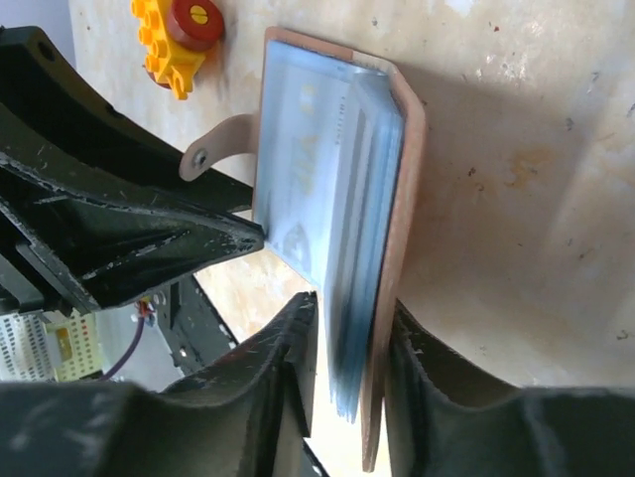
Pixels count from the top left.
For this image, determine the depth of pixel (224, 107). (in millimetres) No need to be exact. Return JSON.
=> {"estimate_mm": 256}
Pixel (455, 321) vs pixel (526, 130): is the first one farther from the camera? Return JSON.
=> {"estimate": true}
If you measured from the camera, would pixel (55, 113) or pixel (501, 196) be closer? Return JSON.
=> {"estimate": "pixel (501, 196)"}
